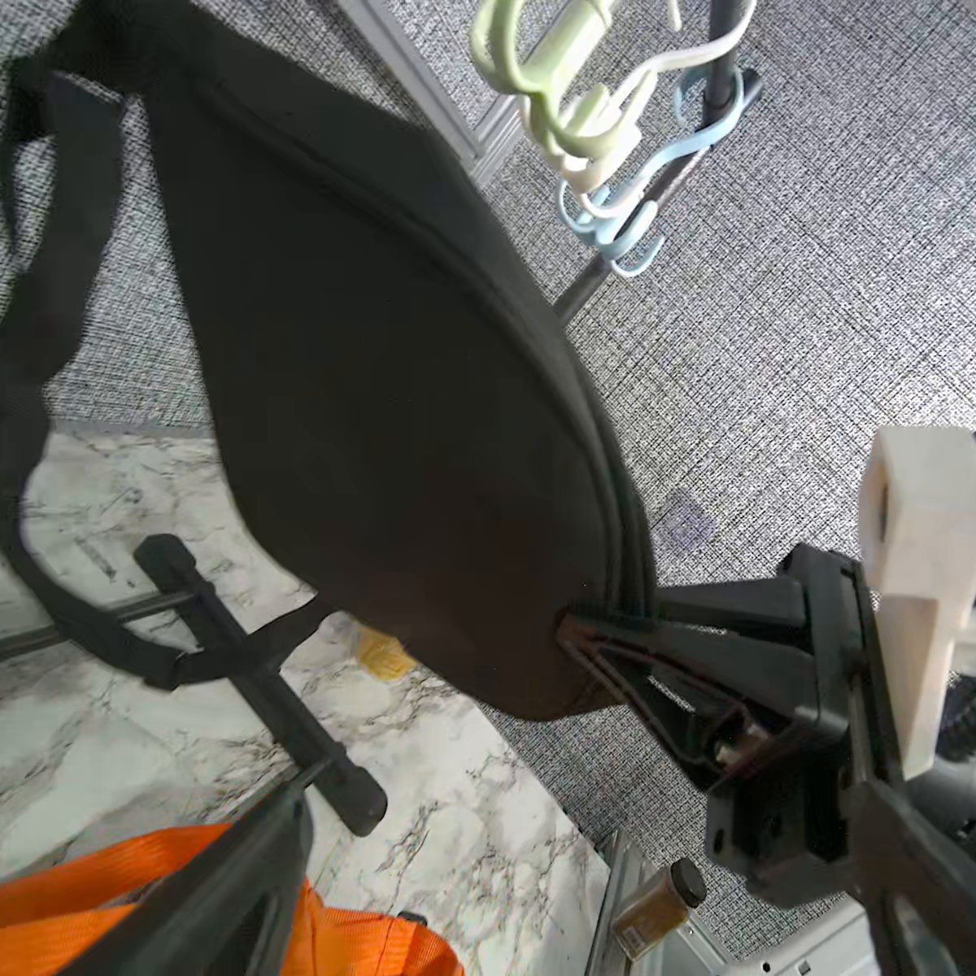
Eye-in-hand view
The remaining forward travel before the fingers are even with the black bag located at (x=442, y=496) is 9.1 cm.
Seen from the camera, the strap located at (x=57, y=93) lies at a depth of 15.8 cm.
To line up with the black bag located at (x=442, y=496), the gripper must shift left.
Relative to where the gripper currently aims, the strap located at (x=57, y=93) lies 14.9 cm left and 11.5 cm up.
